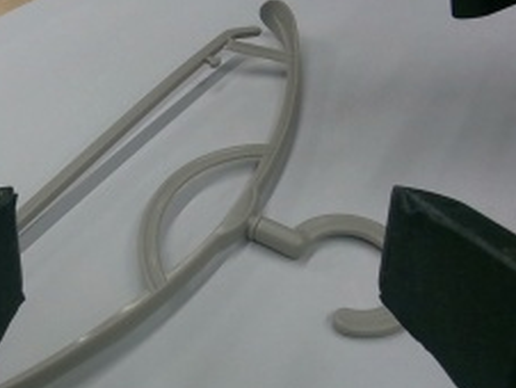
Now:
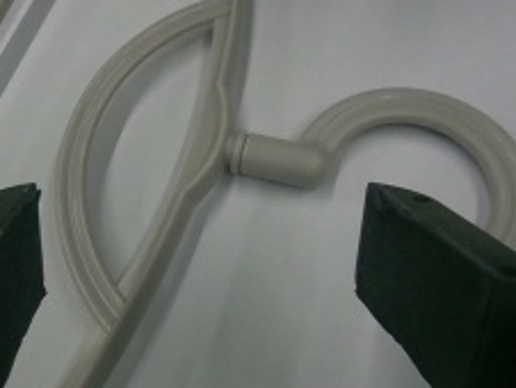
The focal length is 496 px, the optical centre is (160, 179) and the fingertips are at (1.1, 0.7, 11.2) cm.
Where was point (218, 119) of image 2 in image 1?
[248, 205]
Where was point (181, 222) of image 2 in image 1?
[210, 253]
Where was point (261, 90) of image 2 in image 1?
[279, 203]
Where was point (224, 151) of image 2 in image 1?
[247, 222]
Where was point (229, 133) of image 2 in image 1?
[252, 213]
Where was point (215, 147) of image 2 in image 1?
[243, 217]
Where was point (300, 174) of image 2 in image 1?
[289, 245]
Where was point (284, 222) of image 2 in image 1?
[274, 274]
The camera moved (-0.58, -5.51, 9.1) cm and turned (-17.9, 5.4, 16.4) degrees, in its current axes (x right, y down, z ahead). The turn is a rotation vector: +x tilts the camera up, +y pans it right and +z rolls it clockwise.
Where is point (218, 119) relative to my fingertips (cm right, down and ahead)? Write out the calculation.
In image 1: (248, 205)
Lens distortion: small
Corrected for the turn = (248, 205) rotated by (17.9, -5.4, -16.4) degrees = (184, 29)
Parallax in y = 29 - 119 = -90 px
Pixels from centre = 29 - 179 = -150 px
Depth = (focal length * move down - pixels from centre * move ahead) / parallax = (496 * (-5.51) - (-150) * 9.1) / (-90) = (-2732.96 - (-1365)) / (-90) = -1367.96 / (-90) = 15.2 cm
Right of the camera = (x - centre x) * depth / focal length = (218 - 160) * 15.2 / 496 = 1.8 cm
Down from the camera = (y - centre y) * depth / focal length = (119 - 179) * 15.2 / 496 = -1.8 cm
Offset = (right, down, depth) - fingertips = (1.8, -1.8, 15.2) - (1.1, 0.7, 11.2) = (0.7, -2.5, 4.0) cm
Would the fingertips close on that exact spot? no
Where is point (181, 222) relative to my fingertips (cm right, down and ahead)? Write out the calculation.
In image 1: (210, 253)
Lens distortion: small
Corrected for the turn = (210, 253) rotated by (17.9, -5.4, -16.4) degrees = (160, 88)
Parallax in y = 88 - 222 = -134 px
Pixels from centre = 88 - 179 = -91 px
Depth = (focal length * move down - pixels from centre * move ahead) / parallax = (496 * (-5.51) - (-91) * 9.1) / (-134) = (-2732.96 - (-828.1)) / (-134) = -1904.86 / (-134) = 14.2 cm
Right of the camera = (x - centre x) * depth / focal length = (181 - 160) * 14.2 / 496 = 0.6 cm
Down from the camera = (y - centre y) * depth / focal length = (222 - 179) * 14.2 / 496 = 1.2 cm
Offset = (right, down, depth) - fingertips = (0.6, 1.2, 14.2) - (1.1, 0.7, 11.2) = (-0.5, 0.5, 3.0) cm
Would the fingertips close on that exact spot? no
